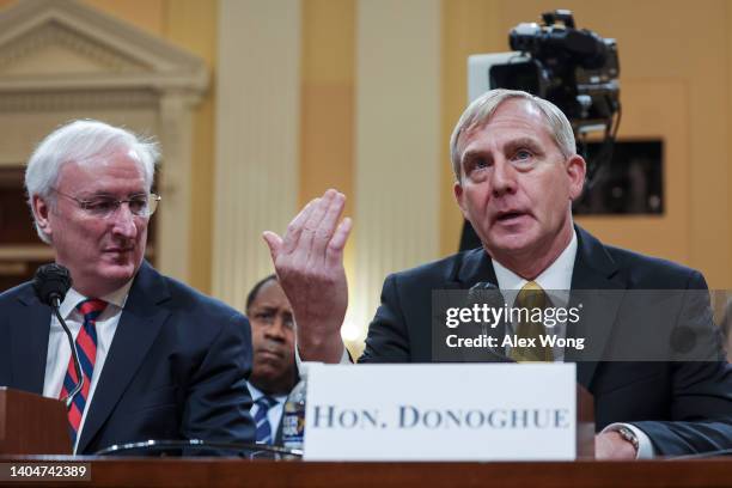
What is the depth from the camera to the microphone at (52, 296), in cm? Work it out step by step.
Opposite edges: (47, 263), (67, 406)
Physical size parallel to the image plane ≈ 29.0 cm
Size in the image = √((67 − 47)² + (406 − 263)²) = 144 px
Focal length ≈ 1180 px
Distance = focal length × physical size ÷ size in the image = 1180 × 29.0 ÷ 144 = 237.6 cm
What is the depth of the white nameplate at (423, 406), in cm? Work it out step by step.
Opposite edges: (305, 411), (576, 411)
Physical size parallel to the image plane ≈ 32.8 cm
Size in the image = 576 − 305 = 271 px
Distance = focal length × physical size ÷ size in the image = 1180 × 32.8 ÷ 271 = 142.8 cm
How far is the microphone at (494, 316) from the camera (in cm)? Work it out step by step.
Opposite edges: (482, 281), (504, 362)
Physical size parallel to the image plane ≈ 15.0 cm
Size in the image = √((504 − 482)² + (362 − 281)²) = 84 px
Distance = focal length × physical size ÷ size in the image = 1180 × 15.0 ÷ 84 = 210.7 cm
